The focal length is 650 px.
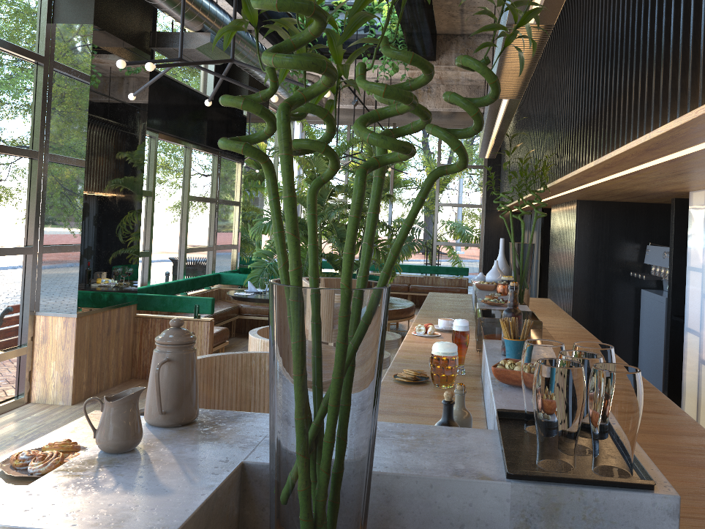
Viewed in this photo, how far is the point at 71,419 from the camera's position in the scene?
18.0 feet

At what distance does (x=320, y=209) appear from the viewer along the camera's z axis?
10031 mm

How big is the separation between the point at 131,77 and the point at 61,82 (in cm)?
75

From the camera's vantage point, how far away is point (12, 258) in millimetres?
5646

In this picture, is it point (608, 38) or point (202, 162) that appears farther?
point (202, 162)

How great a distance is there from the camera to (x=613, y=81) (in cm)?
302

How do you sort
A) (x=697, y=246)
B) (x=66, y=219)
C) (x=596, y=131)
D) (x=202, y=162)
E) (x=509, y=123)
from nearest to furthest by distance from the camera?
(x=596, y=131), (x=509, y=123), (x=697, y=246), (x=66, y=219), (x=202, y=162)

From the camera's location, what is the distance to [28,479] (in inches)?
63.0

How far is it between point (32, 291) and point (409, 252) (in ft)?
28.4

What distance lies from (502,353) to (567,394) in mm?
1184

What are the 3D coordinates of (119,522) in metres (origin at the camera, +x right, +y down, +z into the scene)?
(-0.35, 0.39, 1.05)

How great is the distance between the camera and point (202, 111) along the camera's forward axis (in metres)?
8.78

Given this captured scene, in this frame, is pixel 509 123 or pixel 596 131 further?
pixel 509 123

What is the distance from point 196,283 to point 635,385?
8070 millimetres

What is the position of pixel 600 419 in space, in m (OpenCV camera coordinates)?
(0.48, 0.30, 1.24)

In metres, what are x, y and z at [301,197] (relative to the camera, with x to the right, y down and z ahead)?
(-0.76, -1.01, 9.84)

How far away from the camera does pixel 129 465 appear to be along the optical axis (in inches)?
50.5

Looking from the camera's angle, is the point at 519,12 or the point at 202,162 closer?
the point at 519,12

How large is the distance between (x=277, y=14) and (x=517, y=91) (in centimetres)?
565

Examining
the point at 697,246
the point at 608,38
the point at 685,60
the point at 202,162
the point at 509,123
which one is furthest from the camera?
the point at 202,162

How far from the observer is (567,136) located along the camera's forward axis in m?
4.41

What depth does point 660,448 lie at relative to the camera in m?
1.88

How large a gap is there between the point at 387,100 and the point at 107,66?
18.1ft
